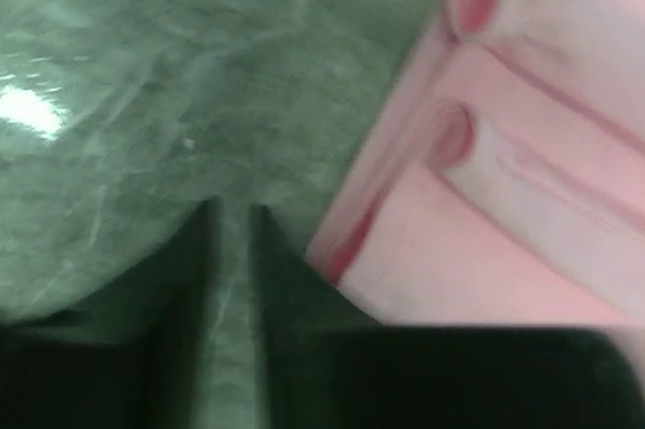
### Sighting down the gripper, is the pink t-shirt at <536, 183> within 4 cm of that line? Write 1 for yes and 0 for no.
0

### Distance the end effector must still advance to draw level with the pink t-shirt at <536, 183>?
The pink t-shirt at <536, 183> is 1.0 in ahead.

